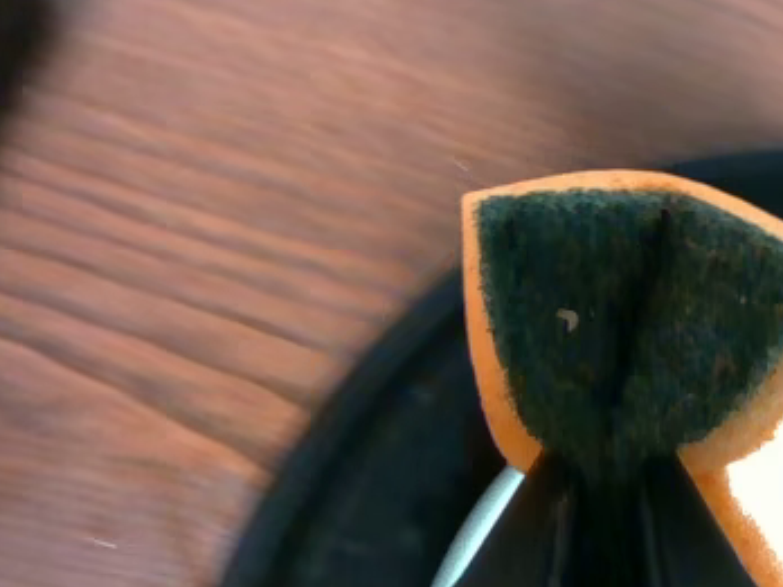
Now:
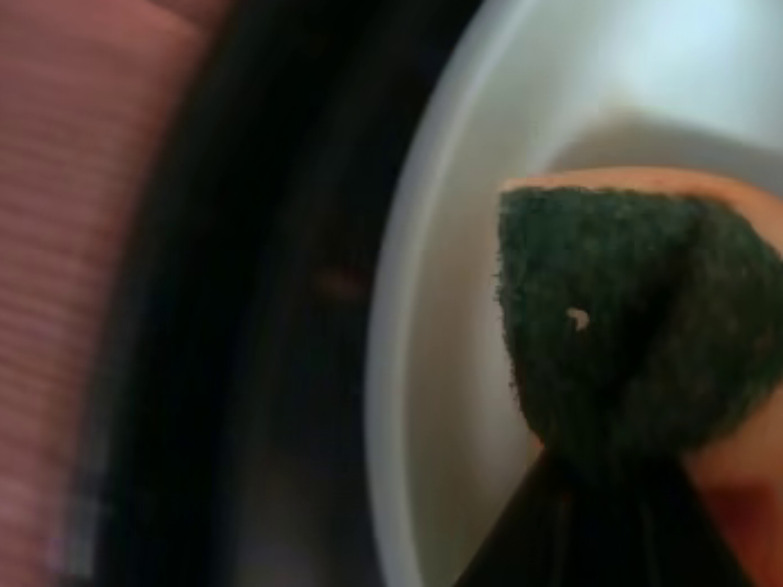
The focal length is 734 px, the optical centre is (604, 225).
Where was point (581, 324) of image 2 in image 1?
moved
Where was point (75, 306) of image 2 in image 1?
out of view
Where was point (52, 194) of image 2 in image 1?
[95, 575]
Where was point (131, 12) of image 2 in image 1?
[173, 435]
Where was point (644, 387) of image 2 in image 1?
moved
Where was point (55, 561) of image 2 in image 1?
out of view
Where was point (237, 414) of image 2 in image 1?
out of view
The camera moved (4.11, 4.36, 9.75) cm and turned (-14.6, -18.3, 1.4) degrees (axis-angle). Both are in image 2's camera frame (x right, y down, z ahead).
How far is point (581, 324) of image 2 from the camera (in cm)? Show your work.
In image 1: it moved, so can't triangulate
Depth ~ 9.2 cm
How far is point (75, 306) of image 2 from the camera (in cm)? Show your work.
In image 1: out of view, so can't triangulate
Depth ~ 13.1 cm
